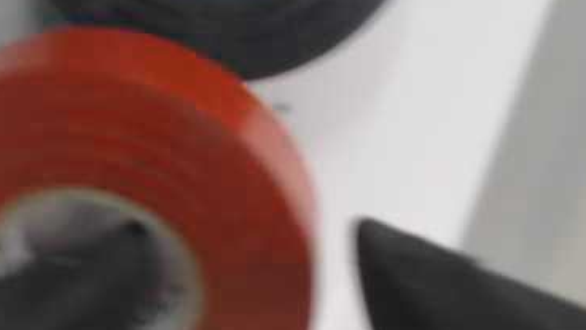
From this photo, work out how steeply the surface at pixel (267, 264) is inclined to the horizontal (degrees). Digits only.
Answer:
16
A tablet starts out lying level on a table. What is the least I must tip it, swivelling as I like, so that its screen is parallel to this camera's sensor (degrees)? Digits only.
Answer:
11
